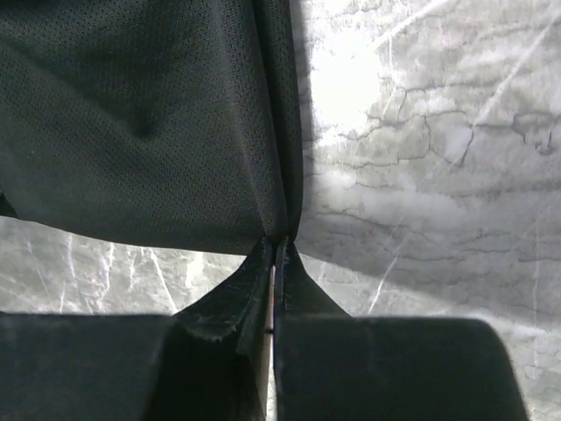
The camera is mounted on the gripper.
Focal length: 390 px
Work out how far point 332,138 is from the camera's viewpoint. I need it in centimeters.
12.3
Along the camera's viewing axis, how much farther is point 191,289 than point 250,393, in centimeters?
13.5
Which is closer: point 156,62, point 430,334?
point 430,334
depth of point 221,116
I need it in centimeters.
13.1
What's the camera depth reading for point 491,209, in centimeters?
11.2
Q: distance between point 250,393 and point 156,62, in centimeters?
10.9
